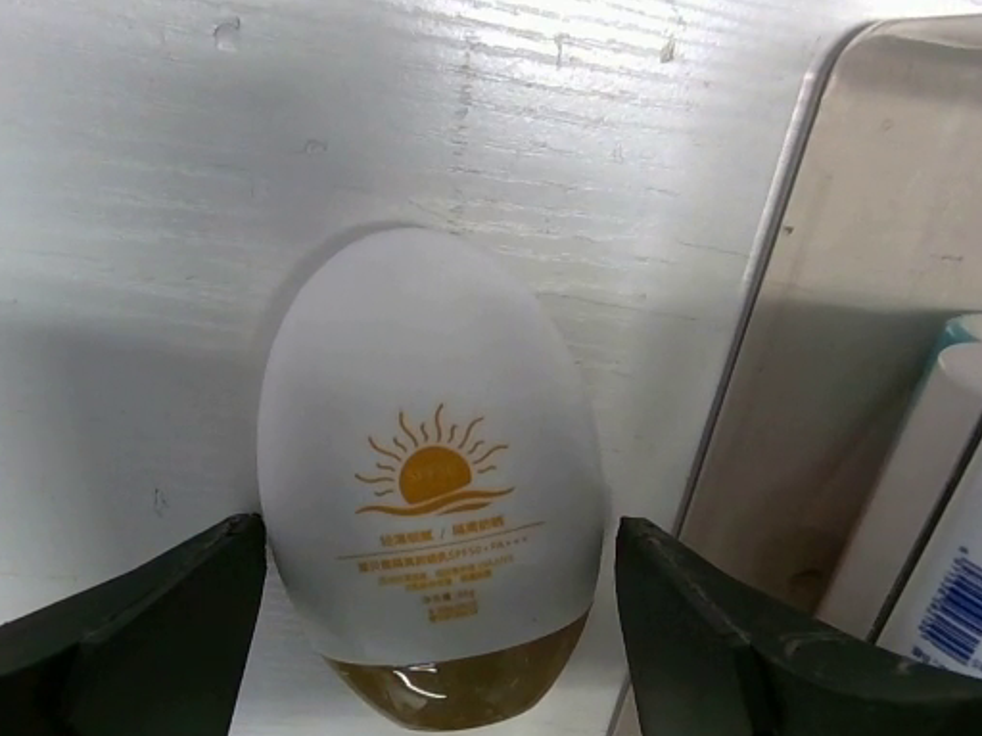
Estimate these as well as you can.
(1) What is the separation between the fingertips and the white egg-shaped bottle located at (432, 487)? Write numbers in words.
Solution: two centimetres
